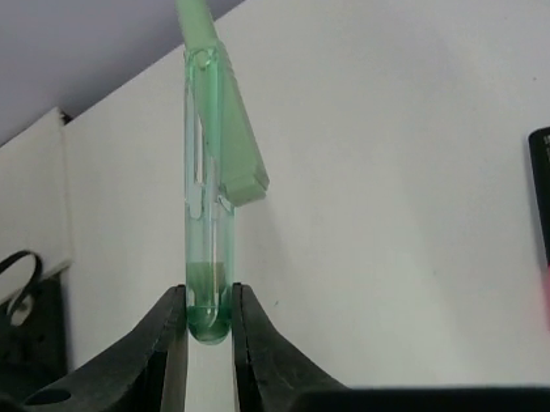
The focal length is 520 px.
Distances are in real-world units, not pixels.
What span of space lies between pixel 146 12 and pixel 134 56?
47 millimetres

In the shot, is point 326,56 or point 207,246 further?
point 326,56

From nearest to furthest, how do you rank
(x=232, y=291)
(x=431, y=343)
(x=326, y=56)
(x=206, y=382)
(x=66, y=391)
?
1. (x=66, y=391)
2. (x=232, y=291)
3. (x=431, y=343)
4. (x=206, y=382)
5. (x=326, y=56)

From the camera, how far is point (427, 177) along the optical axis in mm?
293

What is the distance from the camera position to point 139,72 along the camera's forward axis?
0.49 m

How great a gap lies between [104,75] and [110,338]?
10.30 inches

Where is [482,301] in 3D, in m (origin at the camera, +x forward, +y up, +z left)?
(0.254, -0.046, -0.099)

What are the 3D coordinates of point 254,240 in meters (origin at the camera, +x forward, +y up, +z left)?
(0.327, -0.022, 0.013)

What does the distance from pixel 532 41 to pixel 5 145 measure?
45.7 cm

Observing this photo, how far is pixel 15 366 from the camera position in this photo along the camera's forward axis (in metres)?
0.33

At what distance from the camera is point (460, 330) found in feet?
0.83

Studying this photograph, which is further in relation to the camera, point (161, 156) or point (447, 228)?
point (161, 156)

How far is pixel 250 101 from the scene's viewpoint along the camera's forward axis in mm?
376

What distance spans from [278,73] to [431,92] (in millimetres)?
111

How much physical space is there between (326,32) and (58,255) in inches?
10.43

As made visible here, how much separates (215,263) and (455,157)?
7.53 inches

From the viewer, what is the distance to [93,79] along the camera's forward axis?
1.596 feet

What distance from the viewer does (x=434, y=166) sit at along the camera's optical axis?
29.3 cm

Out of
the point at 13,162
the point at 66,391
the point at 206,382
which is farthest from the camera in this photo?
the point at 13,162

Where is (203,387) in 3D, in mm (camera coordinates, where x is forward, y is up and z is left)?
(301, -108, 43)

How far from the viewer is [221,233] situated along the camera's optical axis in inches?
5.69

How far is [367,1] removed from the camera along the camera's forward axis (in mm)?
363

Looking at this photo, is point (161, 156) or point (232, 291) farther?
point (161, 156)
